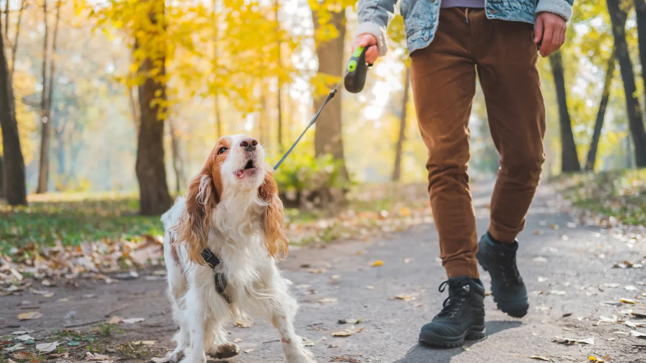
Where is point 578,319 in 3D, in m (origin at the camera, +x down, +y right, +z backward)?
(0.83, 1.54, -3.18)

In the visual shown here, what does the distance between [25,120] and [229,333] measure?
2795 centimetres

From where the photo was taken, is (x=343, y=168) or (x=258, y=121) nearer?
(x=343, y=168)

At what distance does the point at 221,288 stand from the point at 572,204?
10994 millimetres

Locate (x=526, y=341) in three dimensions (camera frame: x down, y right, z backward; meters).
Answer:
(0.87, 1.11, -2.86)

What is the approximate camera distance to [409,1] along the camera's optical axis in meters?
3.07

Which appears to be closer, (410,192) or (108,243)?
(108,243)

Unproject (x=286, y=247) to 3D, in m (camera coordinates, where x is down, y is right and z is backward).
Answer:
(0.36, -0.20, -2.88)

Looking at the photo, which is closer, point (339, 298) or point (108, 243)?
point (339, 298)

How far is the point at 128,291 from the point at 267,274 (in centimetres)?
249

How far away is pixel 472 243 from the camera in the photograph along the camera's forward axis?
2945mm

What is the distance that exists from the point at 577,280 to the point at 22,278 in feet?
16.4

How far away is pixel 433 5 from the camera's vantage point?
292 centimetres

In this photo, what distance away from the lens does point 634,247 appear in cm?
541

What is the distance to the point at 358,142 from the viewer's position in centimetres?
5656

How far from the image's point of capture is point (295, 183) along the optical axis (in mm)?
11703

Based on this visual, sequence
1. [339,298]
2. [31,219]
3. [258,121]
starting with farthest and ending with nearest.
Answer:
[258,121], [31,219], [339,298]

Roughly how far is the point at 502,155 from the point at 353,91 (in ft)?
3.12

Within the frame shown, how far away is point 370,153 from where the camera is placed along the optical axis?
5834 cm

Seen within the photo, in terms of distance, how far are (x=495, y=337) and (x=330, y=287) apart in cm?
192

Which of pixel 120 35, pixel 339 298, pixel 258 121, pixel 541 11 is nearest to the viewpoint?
pixel 541 11

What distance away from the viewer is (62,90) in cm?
4709

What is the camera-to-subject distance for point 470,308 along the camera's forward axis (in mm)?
2875
